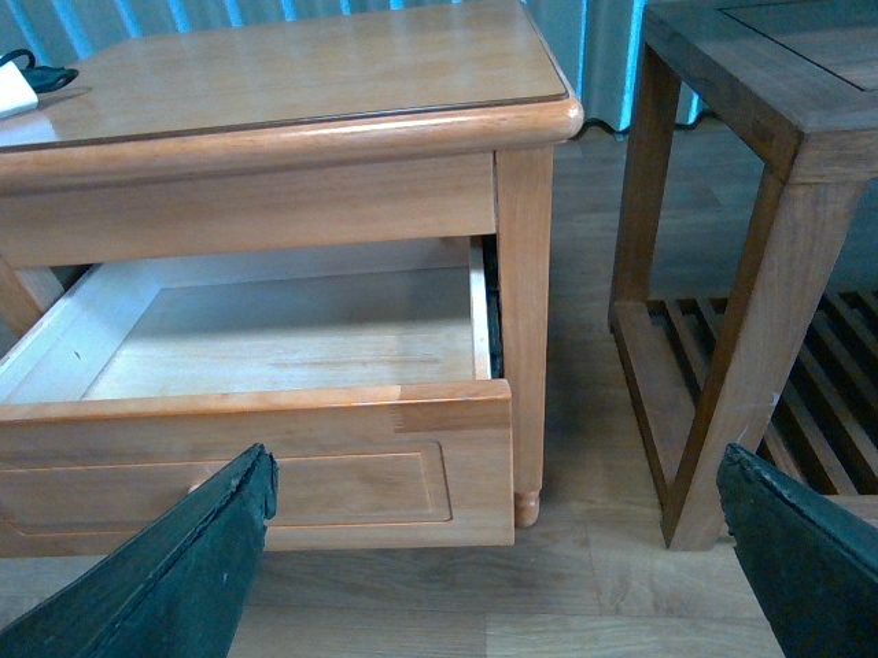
<question>Could you tell me how far to the left or right the drawer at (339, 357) is from the fingers?</question>
<answer>9.6 cm to the left</answer>
<question>Determine the axial distance between the fingertips and the drawer.</question>
<answer>Around 32.2 cm</answer>
